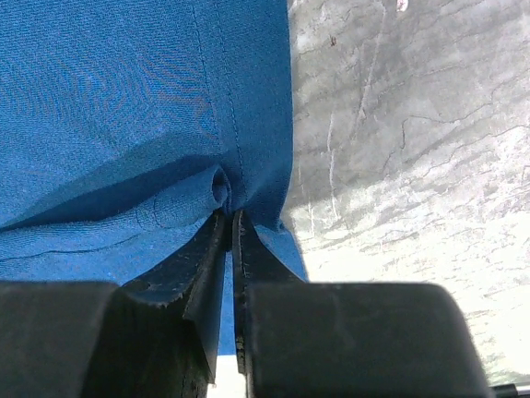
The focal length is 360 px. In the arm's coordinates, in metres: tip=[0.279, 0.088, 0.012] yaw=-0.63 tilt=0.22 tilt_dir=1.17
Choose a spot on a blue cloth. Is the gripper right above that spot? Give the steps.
Blue cloth: at (117, 107)
Going straight down, the gripper lands at: (230, 212)
Offset right in the picture: about -0.038 m
Offset up in the picture: about 0.048 m
Picture right, in the arm's axes = (cos(yaw), sin(yaw)) = (cos(-0.63), sin(-0.63)) = (0.808, -0.589)
Picture up, in the arm's axes = (-sin(yaw), cos(yaw)) = (0.589, 0.808)
Move = offset right * picture right + offset up * picture up = -0.038 * (0.808, -0.589) + 0.048 * (0.589, 0.808) = (-0.002, 0.061) m
New position = tip + move = (0.279, 0.088) + (-0.002, 0.061) = (0.277, 0.149) m
Distance to move = sqrt((-0.002)^2 + 0.061^2) = 0.061 m
Lined up (within 0.02 m)? 0.061 >= 0.02, so no
